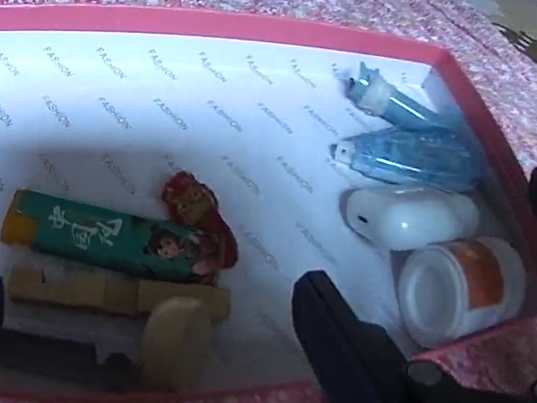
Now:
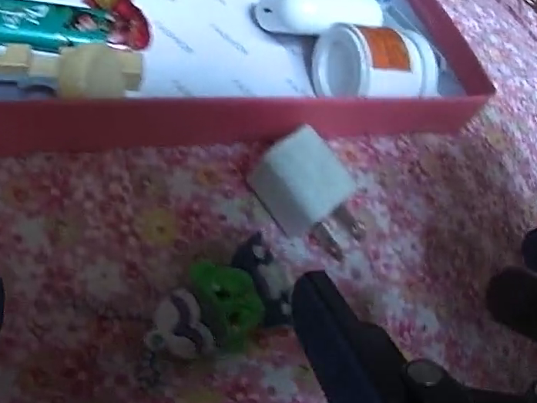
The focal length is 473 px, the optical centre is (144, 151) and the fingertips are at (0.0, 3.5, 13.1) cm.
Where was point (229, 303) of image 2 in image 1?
out of view
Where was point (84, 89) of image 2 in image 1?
[172, 368]
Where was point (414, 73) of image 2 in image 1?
[505, 300]
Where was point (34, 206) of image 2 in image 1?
out of view
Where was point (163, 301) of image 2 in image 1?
out of view
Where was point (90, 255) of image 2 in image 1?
out of view
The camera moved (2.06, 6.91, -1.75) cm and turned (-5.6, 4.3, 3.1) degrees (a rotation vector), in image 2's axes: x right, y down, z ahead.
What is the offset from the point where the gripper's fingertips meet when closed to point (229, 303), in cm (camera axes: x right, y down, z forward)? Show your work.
In image 1: out of view, so can't triangulate
Estimated depth: about 12.6 cm
Right of the camera: about 2.4 cm
Down from the camera: about 4.3 cm
Offset = (right, down, depth) - fingertips = (2.4, 4.3, 12.6) - (0.0, 3.5, 13.1) = (2.4, 0.8, -0.5) cm
Would the fingertips close on that exact spot? maybe
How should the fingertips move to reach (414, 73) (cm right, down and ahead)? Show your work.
In image 1: (505, 300)
Lens distortion: too large to triangulate
Estimated depth: about 16.8 cm
Right of the camera: about 11.0 cm
Down from the camera: about -3.2 cm
Offset = (right, down, depth) - fingertips = (11.0, -3.2, 16.8) - (0.0, 3.5, 13.1) = (11.0, -6.7, 3.7) cm
Would the fingertips close on that exact spot? no
